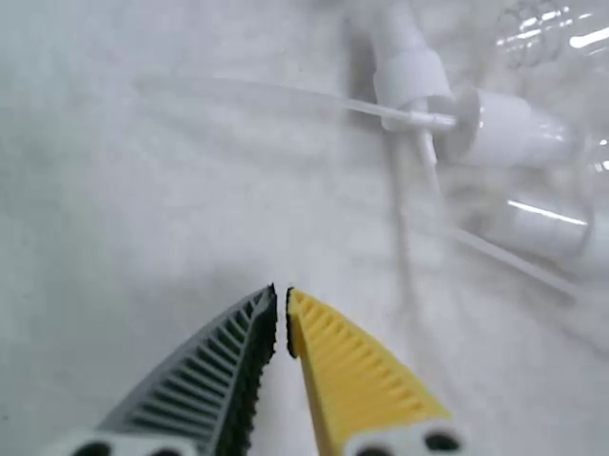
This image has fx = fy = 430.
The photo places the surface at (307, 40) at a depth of 165 millimeters.
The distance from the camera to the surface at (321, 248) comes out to 158 millimeters.
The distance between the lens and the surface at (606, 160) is 162 millimeters.
